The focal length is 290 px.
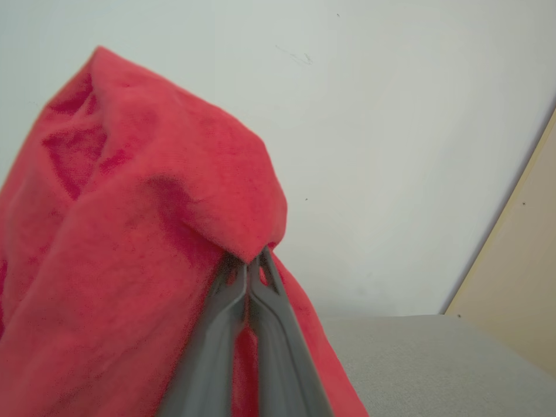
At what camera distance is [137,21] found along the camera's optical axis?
1.528 feet

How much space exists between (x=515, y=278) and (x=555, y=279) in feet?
0.293

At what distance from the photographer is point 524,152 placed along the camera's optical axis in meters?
0.846

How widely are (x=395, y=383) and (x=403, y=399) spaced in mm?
28

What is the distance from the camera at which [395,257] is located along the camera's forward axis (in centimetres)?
81.7

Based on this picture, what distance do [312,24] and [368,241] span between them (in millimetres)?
507

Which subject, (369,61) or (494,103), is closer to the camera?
(369,61)

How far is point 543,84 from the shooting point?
79.0 centimetres

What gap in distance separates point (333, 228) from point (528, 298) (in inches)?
21.74

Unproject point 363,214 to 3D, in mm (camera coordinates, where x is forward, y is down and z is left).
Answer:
(738, 15, -209)

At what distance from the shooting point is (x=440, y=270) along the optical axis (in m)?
0.895

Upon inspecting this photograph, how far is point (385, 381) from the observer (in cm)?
41.3

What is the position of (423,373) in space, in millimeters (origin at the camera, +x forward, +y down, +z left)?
(453, 265, -233)

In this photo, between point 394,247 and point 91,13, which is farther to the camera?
point 394,247

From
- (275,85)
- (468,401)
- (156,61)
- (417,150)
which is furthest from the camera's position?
(417,150)

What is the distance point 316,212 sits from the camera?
695 mm

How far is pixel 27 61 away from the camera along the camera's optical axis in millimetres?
417
